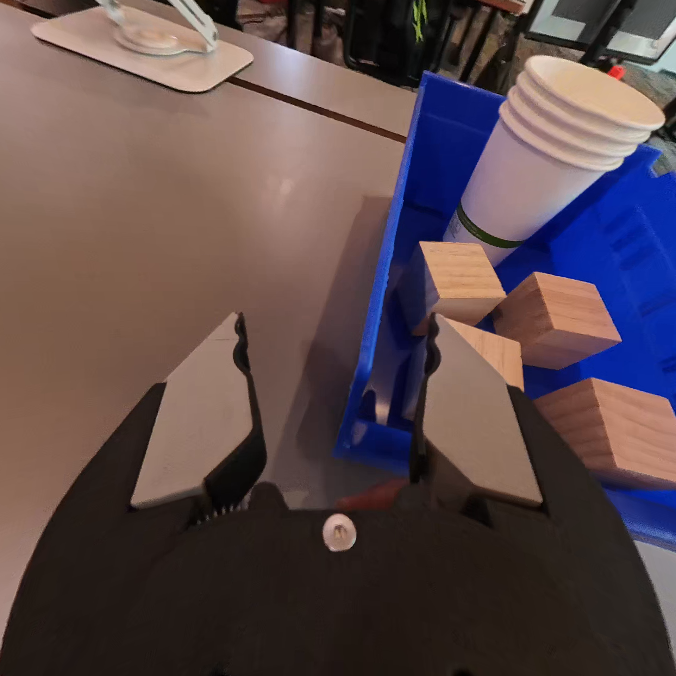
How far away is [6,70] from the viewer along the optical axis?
0.299 meters

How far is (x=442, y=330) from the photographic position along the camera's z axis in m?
0.114

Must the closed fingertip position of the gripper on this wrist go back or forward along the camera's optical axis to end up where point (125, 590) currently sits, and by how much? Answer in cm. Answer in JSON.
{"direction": "back", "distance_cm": 11.0}

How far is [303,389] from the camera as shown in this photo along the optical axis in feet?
0.621

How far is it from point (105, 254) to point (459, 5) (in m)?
2.136

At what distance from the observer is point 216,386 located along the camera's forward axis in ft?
0.281

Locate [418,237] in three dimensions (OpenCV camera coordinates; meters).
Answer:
(0.081, -0.101, 0.286)

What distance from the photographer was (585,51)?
0.474 metres

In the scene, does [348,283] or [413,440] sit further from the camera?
[348,283]

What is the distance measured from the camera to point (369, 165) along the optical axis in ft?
1.106

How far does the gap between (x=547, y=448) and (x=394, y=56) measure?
193.2 cm

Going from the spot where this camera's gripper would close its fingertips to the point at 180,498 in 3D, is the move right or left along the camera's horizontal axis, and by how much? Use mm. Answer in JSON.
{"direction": "left", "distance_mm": 32}

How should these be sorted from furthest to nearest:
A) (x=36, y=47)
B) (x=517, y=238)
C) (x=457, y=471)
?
1. (x=36, y=47)
2. (x=517, y=238)
3. (x=457, y=471)

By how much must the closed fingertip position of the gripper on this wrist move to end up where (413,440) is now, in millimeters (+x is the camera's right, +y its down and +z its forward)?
(21, 42, -77)

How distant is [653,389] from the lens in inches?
7.36

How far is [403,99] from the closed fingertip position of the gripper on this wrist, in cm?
48.0

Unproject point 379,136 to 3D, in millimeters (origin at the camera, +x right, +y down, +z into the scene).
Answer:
(55, -267, 376)

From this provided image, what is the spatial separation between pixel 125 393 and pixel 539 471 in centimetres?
20.1

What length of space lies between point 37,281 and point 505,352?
1.026ft

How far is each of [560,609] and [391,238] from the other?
0.426 ft

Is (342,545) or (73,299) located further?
(73,299)

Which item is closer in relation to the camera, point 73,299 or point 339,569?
point 339,569

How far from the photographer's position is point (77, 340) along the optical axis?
0.585ft

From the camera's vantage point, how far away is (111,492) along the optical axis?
2.33 inches

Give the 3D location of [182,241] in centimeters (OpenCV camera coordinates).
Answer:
(-12.7, -7.9, 23.2)

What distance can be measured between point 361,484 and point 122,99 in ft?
1.488

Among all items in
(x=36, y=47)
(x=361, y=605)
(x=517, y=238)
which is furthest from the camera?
(x=36, y=47)
